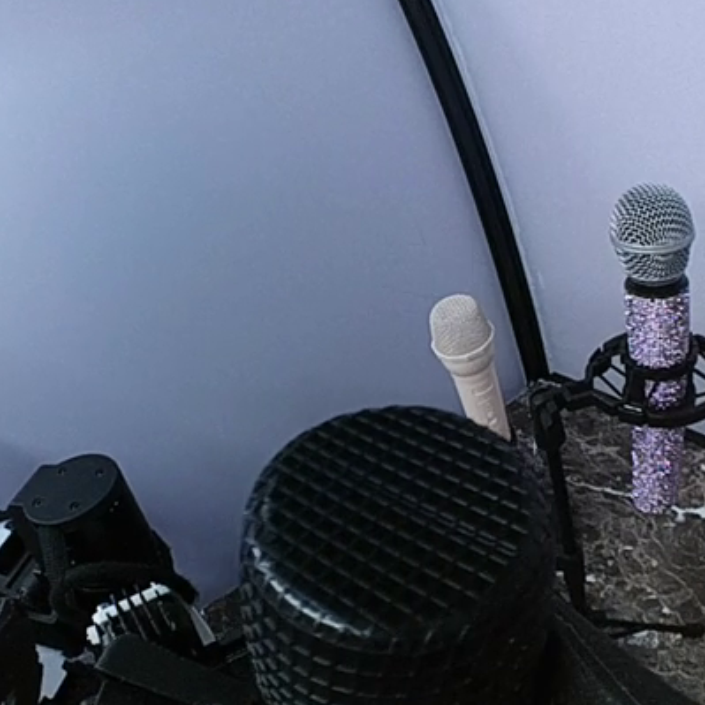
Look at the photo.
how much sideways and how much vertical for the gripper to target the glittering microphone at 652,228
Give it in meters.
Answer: Right: 0.201 meters and up: 0.018 meters
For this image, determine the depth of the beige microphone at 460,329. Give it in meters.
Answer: 0.432 meters
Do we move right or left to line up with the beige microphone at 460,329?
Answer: Right
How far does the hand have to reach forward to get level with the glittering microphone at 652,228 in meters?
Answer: 0.212 meters
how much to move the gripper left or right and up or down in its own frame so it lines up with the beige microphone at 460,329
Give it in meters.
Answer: Right: 0.136 meters and down: 0.098 meters
